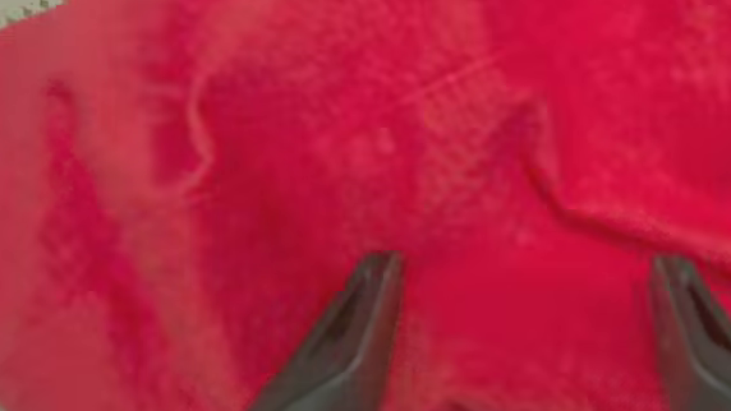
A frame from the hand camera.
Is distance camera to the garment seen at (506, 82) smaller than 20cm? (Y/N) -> Y
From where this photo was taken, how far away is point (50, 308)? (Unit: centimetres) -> around 11.6cm
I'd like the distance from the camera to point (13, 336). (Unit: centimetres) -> around 11.6cm
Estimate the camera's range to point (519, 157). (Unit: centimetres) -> around 10.8cm
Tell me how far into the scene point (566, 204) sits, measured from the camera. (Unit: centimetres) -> around 10.4cm
